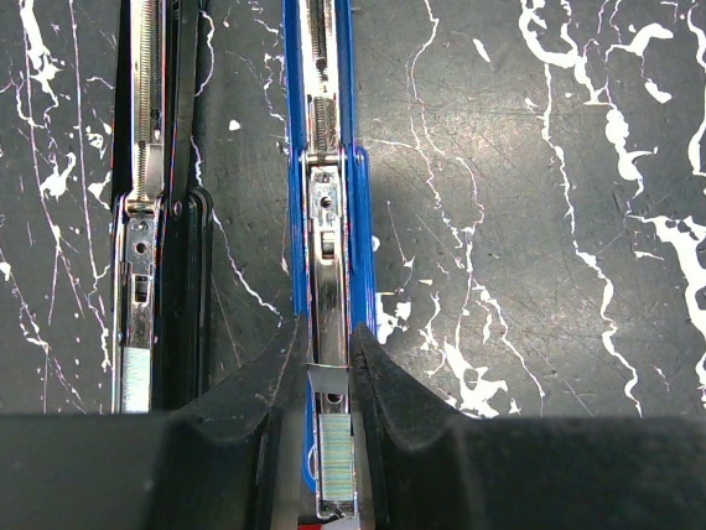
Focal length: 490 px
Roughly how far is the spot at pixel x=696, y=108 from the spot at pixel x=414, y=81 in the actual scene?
Between the spot at pixel x=696, y=108 and the spot at pixel x=414, y=81, the distance is 10.9 cm.
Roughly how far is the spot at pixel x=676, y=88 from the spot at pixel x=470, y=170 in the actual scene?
Between the spot at pixel x=676, y=88 and the spot at pixel x=470, y=170, the distance is 8.3 cm.
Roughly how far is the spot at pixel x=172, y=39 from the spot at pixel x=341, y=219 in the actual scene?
Between the spot at pixel x=172, y=39 and the spot at pixel x=341, y=219, the distance is 9.1 cm.
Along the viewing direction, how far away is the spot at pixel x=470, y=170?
Along the camera's viewing axis, the spot at pixel x=470, y=170 is 19.7 cm out.
